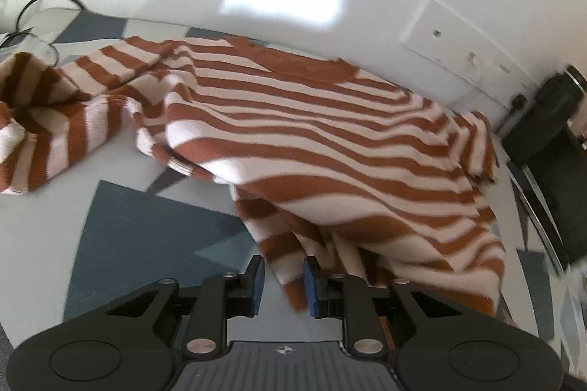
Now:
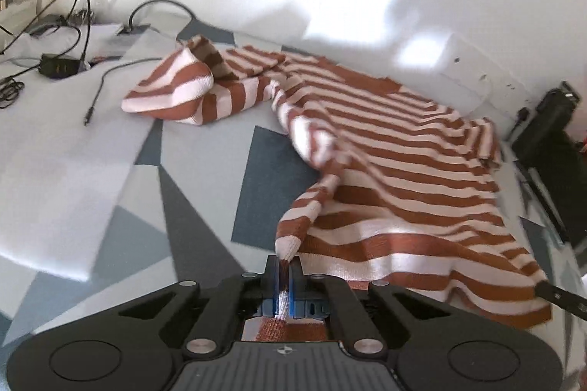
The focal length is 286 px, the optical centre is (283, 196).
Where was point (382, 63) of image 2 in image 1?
[333, 37]
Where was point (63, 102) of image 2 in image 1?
out of view
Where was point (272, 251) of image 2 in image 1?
out of view
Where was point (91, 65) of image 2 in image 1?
out of view
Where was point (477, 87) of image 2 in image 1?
[463, 68]
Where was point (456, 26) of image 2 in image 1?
out of view
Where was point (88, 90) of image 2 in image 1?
out of view
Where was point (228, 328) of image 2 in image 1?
on the gripper
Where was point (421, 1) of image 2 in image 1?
out of view
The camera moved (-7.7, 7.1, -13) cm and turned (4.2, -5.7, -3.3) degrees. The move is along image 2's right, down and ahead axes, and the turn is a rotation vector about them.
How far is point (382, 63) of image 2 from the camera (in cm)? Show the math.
Match in image 1: (333, 37)
Lens distortion: too large to triangulate
Depth by eye ≈ 48.7 cm
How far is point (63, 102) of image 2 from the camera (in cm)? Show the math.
Match in image 1: out of view, so can't triangulate
Depth by eye ≈ 25.3 cm
